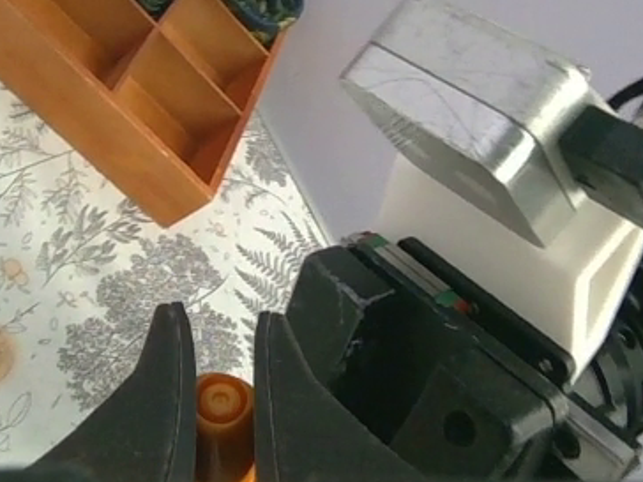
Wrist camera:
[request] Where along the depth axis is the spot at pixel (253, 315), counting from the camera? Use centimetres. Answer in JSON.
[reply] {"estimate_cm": 52.9}
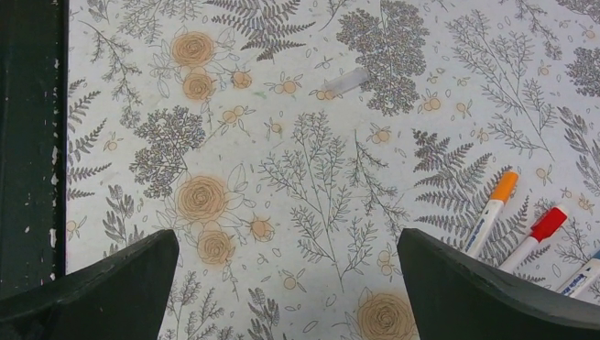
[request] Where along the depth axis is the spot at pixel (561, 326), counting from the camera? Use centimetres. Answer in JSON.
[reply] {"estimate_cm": 6.3}
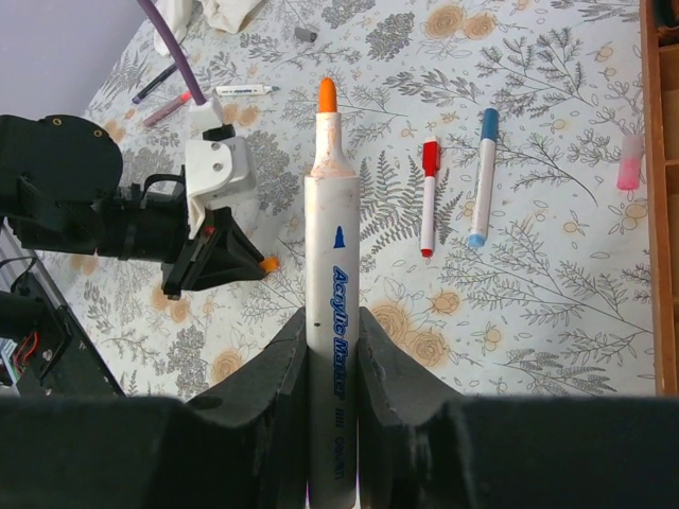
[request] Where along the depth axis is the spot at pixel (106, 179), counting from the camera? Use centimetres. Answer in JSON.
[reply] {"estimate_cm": 27.5}
